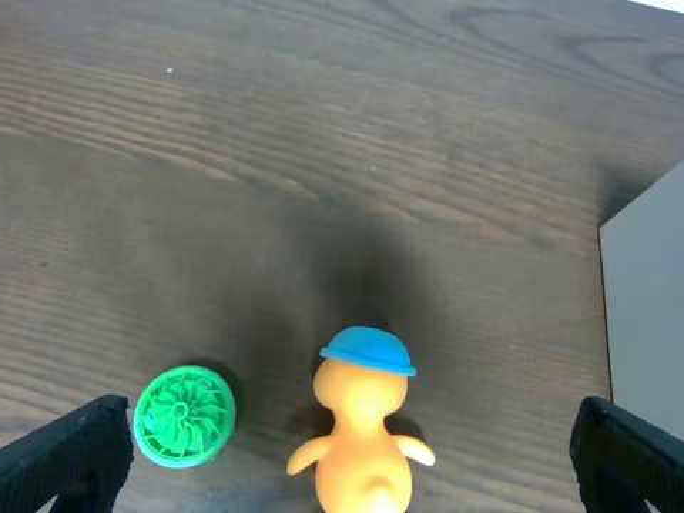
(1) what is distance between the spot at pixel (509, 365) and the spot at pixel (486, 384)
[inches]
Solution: approx. 0.8 inches
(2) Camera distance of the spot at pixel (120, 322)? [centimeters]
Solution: approx. 28.6 centimeters
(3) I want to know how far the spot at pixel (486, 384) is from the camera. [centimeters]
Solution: approx. 29.6 centimeters
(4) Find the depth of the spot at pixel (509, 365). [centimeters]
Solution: approx. 30.3 centimeters
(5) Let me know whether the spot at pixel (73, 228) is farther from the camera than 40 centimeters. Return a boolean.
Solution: false
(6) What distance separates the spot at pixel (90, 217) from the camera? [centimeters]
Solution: approx. 31.5 centimeters
